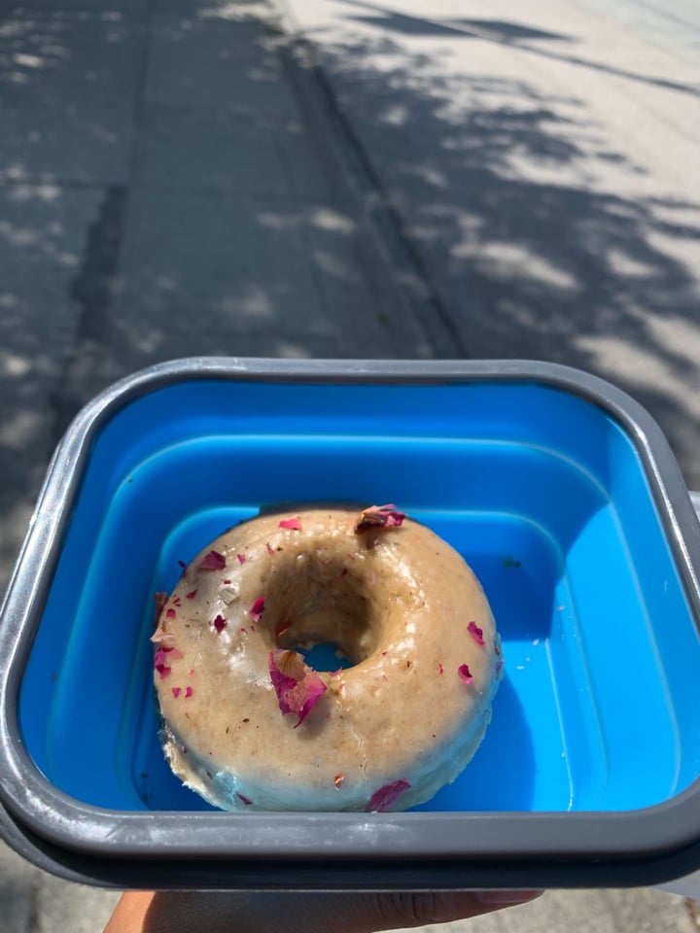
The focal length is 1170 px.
Is the spot at pixel column 285, row 422 less than 200 millimeters from the camera?
(A) Yes (B) No
-> B
Is the camera closer to the spot at pixel column 593, row 632 than to the dried rose petal at column 295, row 683?
(A) No (B) Yes
-> A
Which is further into the scene, the spot at pixel column 459, row 518 or the spot at pixel column 682, row 608?
(A) the spot at pixel column 682, row 608 (B) the spot at pixel column 459, row 518
-> B
From the donut at column 324, row 712, how far is the dried rose petal at column 295, row 683?
-> 10 millimeters
